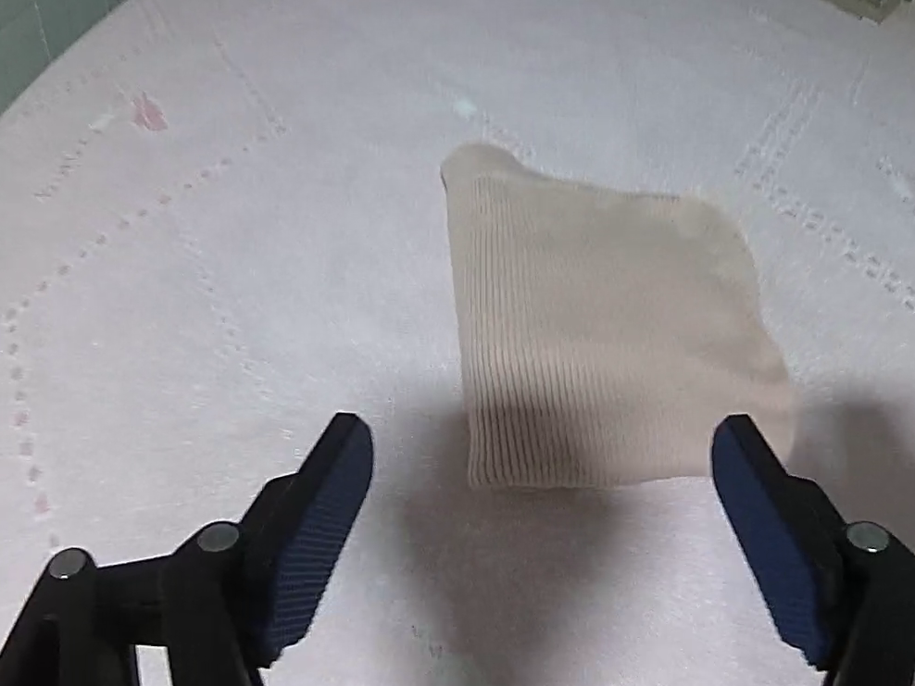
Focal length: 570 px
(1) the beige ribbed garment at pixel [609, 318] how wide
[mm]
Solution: 207 mm
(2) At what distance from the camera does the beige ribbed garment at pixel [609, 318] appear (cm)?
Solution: 37 cm
